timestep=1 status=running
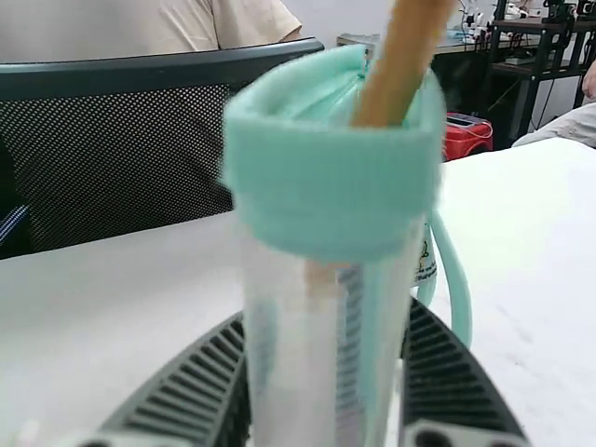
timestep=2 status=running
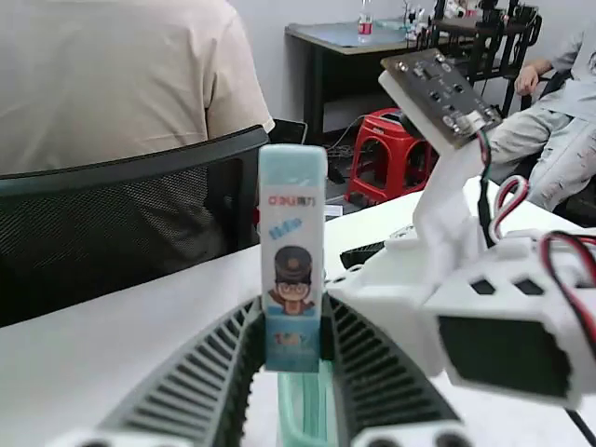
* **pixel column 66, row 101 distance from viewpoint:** 478 mm.
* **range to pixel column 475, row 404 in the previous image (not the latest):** 85 mm.
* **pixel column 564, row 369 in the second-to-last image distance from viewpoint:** 272 mm.
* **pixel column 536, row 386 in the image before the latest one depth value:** 261 mm.
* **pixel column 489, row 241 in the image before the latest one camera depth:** 411 mm.
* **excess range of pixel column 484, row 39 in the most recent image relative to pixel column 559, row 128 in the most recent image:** 283 mm.
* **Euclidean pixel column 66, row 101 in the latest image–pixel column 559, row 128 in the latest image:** 1530 mm.
